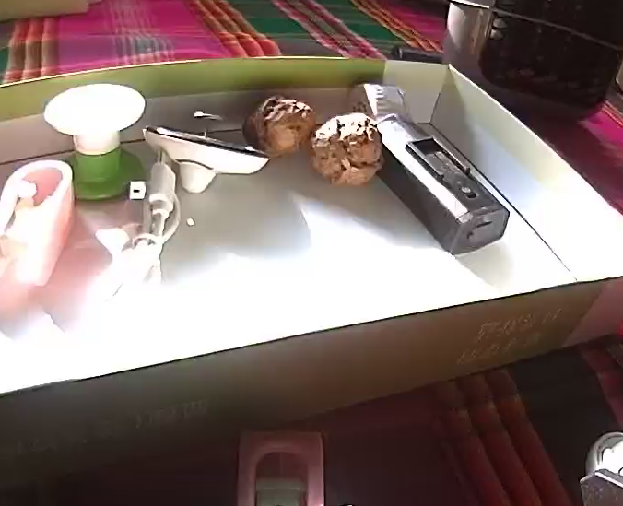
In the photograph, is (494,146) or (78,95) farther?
(494,146)

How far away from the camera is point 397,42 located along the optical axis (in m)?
0.399

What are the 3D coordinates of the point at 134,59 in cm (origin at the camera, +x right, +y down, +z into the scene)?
(-9.7, -11.3, 29.9)

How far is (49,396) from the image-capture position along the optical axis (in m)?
0.099

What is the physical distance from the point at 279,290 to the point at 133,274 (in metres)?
0.046

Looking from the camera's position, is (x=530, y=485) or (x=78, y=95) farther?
(x=78, y=95)

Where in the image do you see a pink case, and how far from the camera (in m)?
[25, 218], 0.161 m

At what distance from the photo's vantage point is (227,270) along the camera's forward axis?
0.593ft

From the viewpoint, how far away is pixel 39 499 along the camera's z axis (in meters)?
0.114

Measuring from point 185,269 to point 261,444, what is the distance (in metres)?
0.073

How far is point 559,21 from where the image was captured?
29.5 centimetres

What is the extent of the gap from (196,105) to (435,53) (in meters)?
0.202

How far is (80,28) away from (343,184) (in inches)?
9.10

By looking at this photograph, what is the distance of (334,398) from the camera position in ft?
0.461

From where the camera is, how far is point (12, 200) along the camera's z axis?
0.540ft

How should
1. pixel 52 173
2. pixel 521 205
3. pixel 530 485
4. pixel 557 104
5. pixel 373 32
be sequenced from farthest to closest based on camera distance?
pixel 373 32 > pixel 557 104 > pixel 521 205 > pixel 52 173 > pixel 530 485

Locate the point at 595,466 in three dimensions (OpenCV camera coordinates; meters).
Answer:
(0.079, 0.054, 0.134)

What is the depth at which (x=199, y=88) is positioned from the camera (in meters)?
0.227

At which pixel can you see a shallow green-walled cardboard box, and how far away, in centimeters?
(187, 395), 11.7 centimeters
